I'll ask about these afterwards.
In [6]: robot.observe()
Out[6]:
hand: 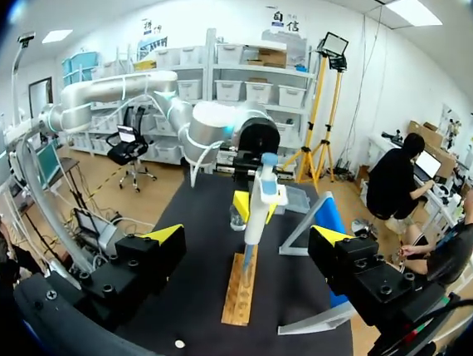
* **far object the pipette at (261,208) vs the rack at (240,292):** The rack.
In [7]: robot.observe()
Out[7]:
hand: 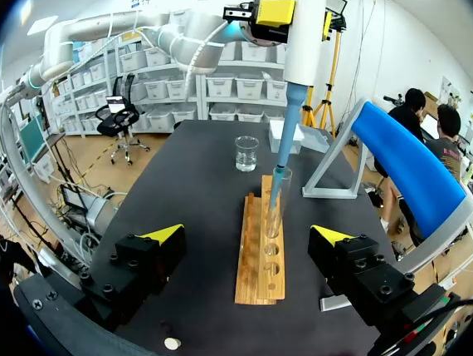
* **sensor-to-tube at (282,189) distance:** 0.2 meters.
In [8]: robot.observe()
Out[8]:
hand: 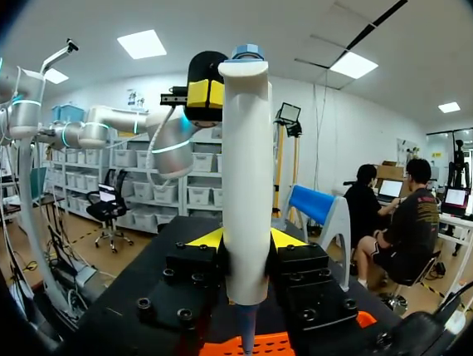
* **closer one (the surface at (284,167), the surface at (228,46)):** The surface at (228,46).
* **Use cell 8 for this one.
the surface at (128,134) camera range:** 2.1 meters.
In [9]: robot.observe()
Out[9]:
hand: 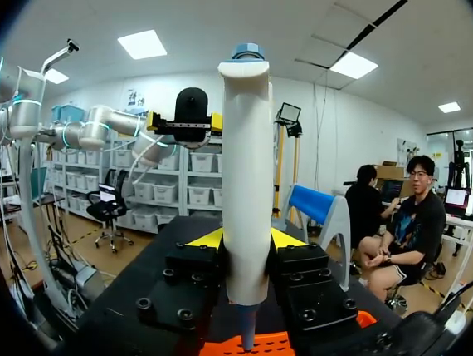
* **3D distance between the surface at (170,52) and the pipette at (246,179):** 2.8 meters.
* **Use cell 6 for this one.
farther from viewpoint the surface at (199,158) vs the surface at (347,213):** The surface at (347,213).
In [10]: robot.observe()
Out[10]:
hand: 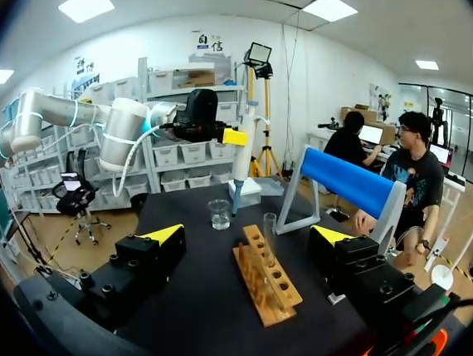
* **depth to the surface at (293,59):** 2.3 meters.
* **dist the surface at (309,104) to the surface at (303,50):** 1.0 meters.
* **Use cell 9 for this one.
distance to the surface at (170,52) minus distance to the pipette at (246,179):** 1.9 meters.
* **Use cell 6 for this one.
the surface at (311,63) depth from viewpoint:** 1.8 meters.
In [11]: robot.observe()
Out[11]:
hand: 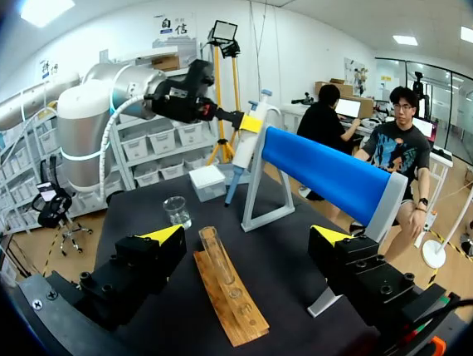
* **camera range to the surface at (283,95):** 2.6 meters.
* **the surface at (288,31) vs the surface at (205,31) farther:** The surface at (288,31).
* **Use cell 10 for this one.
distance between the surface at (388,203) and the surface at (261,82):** 2.5 meters.
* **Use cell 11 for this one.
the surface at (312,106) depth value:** 1.4 meters.
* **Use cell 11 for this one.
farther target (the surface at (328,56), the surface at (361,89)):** The surface at (361,89).
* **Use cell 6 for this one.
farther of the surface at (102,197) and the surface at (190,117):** The surface at (102,197).
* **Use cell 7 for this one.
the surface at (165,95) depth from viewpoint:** 1.8 meters.
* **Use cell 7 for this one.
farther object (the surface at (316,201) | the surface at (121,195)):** The surface at (121,195).
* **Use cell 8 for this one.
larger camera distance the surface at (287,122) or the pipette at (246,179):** The surface at (287,122).
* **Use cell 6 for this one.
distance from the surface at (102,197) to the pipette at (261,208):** 2.3 meters.
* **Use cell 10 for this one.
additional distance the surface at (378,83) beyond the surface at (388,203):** 2.6 meters.
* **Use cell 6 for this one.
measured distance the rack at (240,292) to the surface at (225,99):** 1.8 meters.
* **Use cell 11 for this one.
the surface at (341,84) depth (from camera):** 2.7 meters.
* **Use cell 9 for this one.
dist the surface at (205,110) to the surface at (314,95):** 3.0 meters.
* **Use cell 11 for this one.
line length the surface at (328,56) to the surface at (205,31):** 2.6 meters.
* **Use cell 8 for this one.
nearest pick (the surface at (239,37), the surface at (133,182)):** The surface at (239,37).
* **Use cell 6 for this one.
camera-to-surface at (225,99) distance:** 1.8 meters.
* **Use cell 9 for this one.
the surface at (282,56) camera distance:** 2.0 meters.
